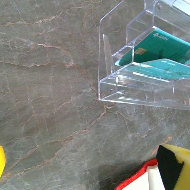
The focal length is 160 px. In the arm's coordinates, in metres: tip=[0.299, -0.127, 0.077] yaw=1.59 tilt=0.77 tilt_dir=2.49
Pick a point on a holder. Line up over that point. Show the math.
Holder: at (127, 88)
Going straight down, the gripper lands at: (45, 138)
Error right in the image ≈ 0.109 m
Error up in the image ≈ 0.058 m
Image right, in the arm's axes = (cos(yaw), sin(yaw)) = (cos(1.59), sin(1.59)) = (-0.019, 1.000)
Image up, in the arm's axes = (-sin(yaw), cos(yaw)) = (-1.000, -0.019)
Move = error right · image right + error up · image up = 0.109 · (-0.019, 1.000) + 0.058 · (-1.000, -0.019) = (-0.060, 0.108) m
Goal = tip + move = (0.299, -0.127) + (-0.060, 0.108) = (0.239, -0.019) m
Length of the move = √((-0.060)² + 0.108²) = 0.124 m
Lined up before moving (within 0.02 m)? 0.124 ≥ 0.02, so no
